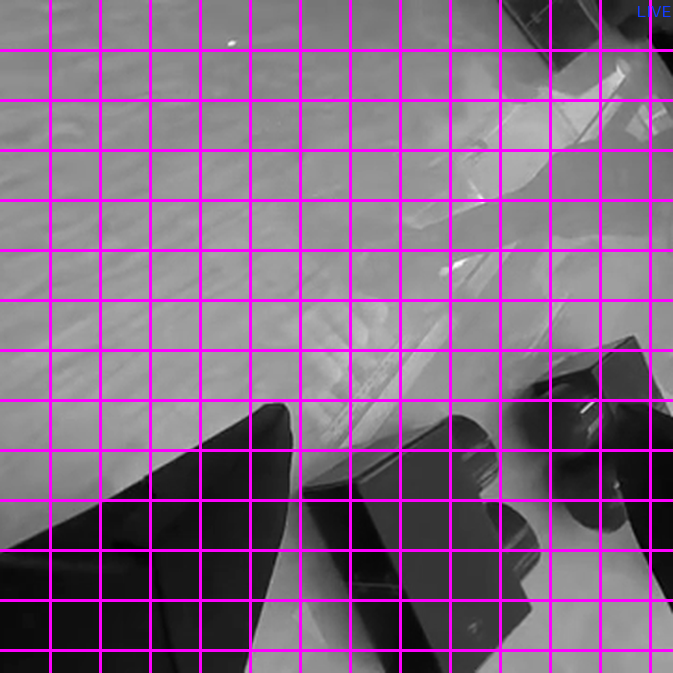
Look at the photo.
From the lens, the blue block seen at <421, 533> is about 169 millimetres away.
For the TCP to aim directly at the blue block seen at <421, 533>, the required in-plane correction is 2 millimetres left and 55 millimetres down.
